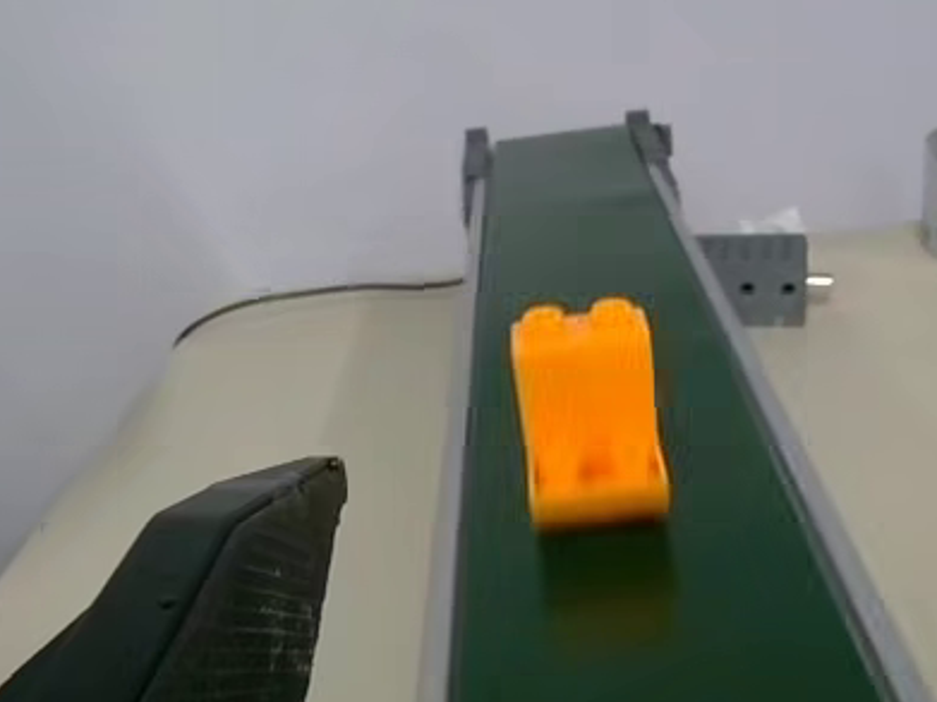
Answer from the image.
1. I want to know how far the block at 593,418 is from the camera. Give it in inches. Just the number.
8.1
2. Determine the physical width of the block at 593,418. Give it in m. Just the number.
0.029
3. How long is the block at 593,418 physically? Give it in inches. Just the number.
1.8
